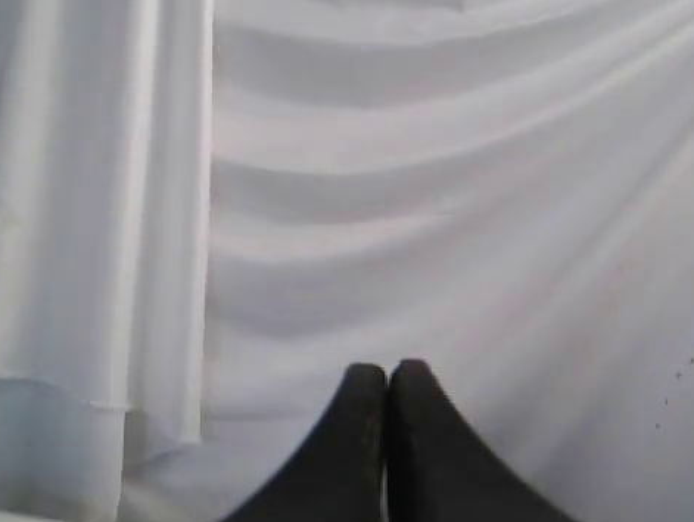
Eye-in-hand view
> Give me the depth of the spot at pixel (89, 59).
79.7 cm
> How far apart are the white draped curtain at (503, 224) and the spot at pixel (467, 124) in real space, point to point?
12.6 cm
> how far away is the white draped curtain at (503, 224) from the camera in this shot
85.6 cm
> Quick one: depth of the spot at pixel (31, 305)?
83.7 cm
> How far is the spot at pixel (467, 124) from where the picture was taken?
83.4 cm
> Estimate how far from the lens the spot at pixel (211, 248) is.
86.3 cm
